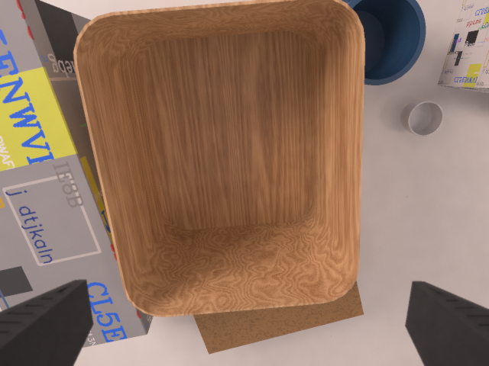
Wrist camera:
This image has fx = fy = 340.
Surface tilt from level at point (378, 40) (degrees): 0 deg
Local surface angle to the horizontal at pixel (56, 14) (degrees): 90 deg
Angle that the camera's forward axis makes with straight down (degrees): 18 deg
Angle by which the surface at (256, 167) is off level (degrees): 0 deg
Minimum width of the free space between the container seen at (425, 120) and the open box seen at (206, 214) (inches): 3.4 inches
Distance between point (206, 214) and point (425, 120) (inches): 9.6 inches
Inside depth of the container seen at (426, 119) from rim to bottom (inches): 0.6 inches
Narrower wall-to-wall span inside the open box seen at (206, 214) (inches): 6.2 inches
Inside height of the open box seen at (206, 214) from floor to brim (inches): 5.4 inches
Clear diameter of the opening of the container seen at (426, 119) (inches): 1.2 inches
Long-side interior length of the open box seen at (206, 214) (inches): 7.5 inches
